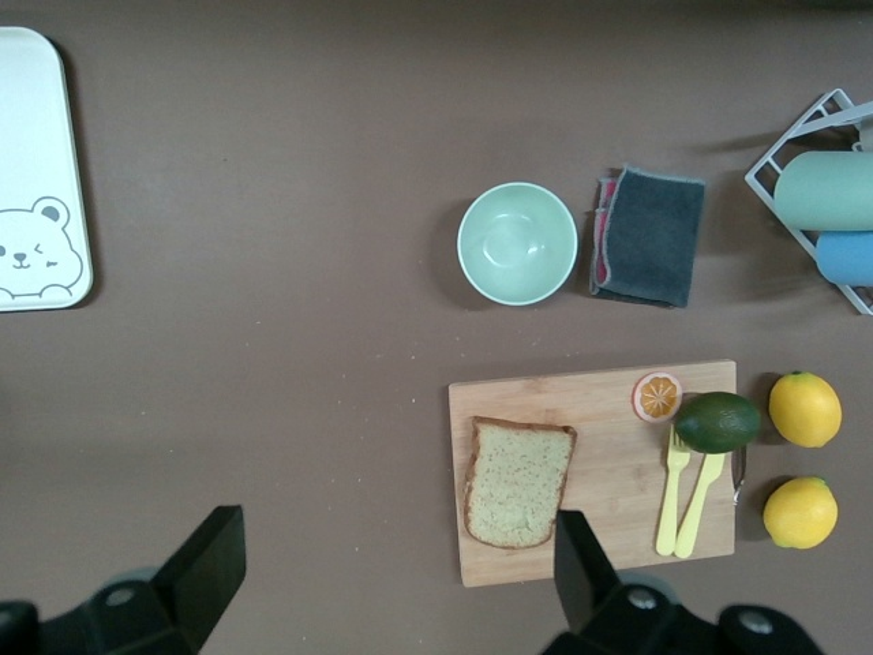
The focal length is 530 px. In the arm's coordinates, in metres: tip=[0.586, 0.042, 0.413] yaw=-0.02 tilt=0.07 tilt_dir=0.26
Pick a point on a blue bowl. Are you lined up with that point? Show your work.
Blue bowl: at (516, 235)
Going straight down, the gripper lands at: (399, 348)
Offset right in the image ≈ 0.126 m
Offset up in the image ≈ 0.120 m
Image right, in the arm's axes = (cos(yaw), sin(yaw)) = (cos(-0.02), sin(-0.02)) = (1.000, -0.020)
Image up, in the arm's axes = (-sin(yaw), cos(yaw)) = (0.020, 1.000)
Move = offset right × image right + offset up × image up = 0.126 × (1.000, -0.020) + 0.120 × (0.020, 1.000) = (0.128, 0.117) m
Goal = tip + move = (0.586, 0.042) + (0.128, 0.117) = (0.714, 0.159) m
Distance to move = √(0.128² + 0.117²) = 0.173 m
Lined up (within 0.02 m)? 0.173 ≥ 0.02, so no
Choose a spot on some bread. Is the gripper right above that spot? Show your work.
Bread: at (520, 463)
Going straight down, the gripper lands at: (399, 348)
Offset right in the image ≈ 0.128 m
Offset up in the image ≈ -0.124 m
Image right, in the arm's axes = (cos(yaw), sin(yaw)) = (cos(-0.02), sin(-0.02)) = (1.000, -0.020)
Image up, in the arm's axes = (-sin(yaw), cos(yaw)) = (0.020, 1.000)
Move = offset right × image right + offset up × image up = 0.128 × (1.000, -0.020) + (-0.124) × (0.020, 1.000) = (0.126, -0.127) m
Goal = tip + move = (0.586, 0.042) + (0.126, -0.127) = (0.712, -0.085) m
Distance to move = √(0.126² + (-0.127)²) = 0.179 m
Lined up (within 0.02 m)? 0.179 ≥ 0.02, so no
